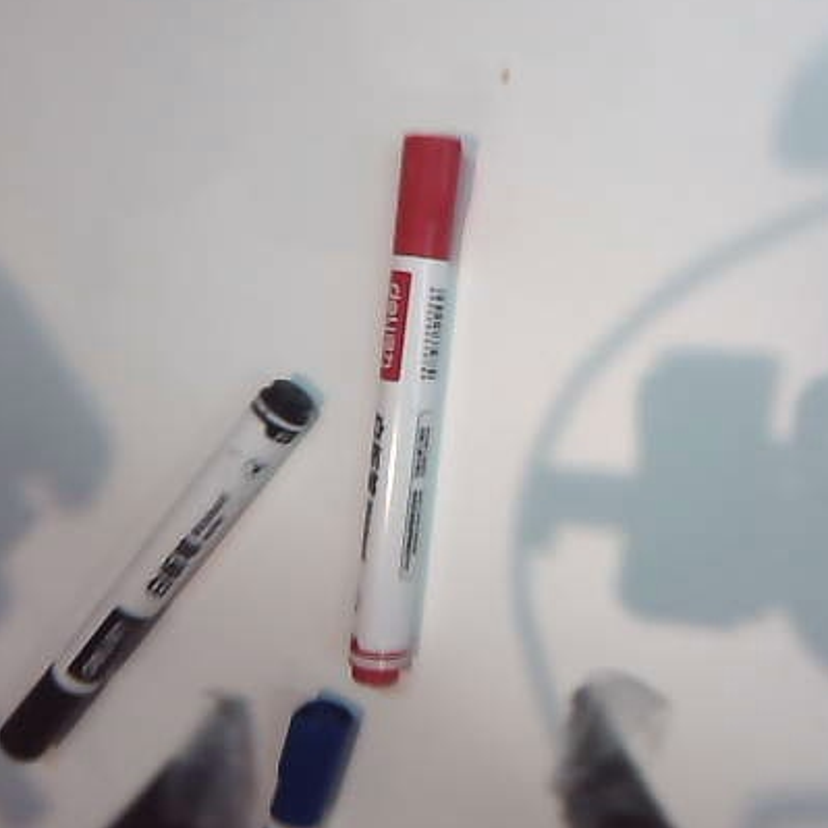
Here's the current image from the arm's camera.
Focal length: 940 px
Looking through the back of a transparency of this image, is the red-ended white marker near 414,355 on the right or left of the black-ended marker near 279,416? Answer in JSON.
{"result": "left"}

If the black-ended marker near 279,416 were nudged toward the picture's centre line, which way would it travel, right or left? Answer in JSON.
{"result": "right"}

